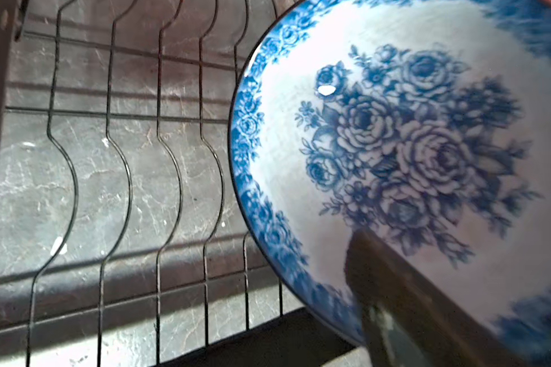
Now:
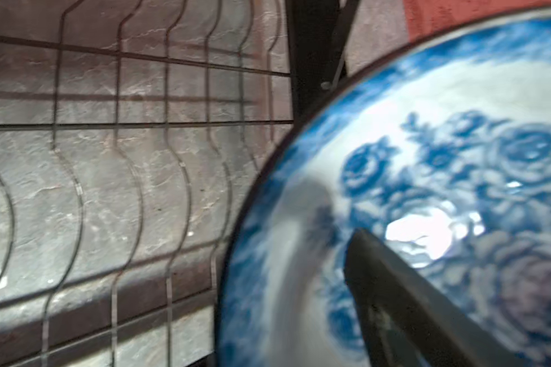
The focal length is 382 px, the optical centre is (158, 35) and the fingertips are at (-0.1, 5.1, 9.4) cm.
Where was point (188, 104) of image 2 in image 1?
[220, 106]
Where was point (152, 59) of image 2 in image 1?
[187, 61]
